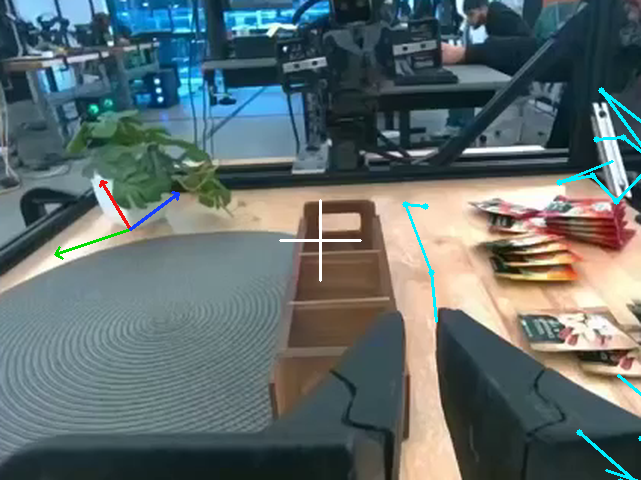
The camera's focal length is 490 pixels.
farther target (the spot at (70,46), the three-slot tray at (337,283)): spot at (70,46)
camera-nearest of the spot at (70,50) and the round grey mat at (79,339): round grey mat at (79,339)
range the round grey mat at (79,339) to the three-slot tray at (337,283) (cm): 20.3
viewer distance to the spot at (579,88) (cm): 66.8
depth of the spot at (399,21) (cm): 53.2
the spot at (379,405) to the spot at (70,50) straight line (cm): 407.5
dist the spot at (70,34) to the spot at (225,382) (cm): 405.7
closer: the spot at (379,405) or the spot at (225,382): spot at (379,405)
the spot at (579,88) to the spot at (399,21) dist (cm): 31.7
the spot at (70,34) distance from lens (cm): 366.0
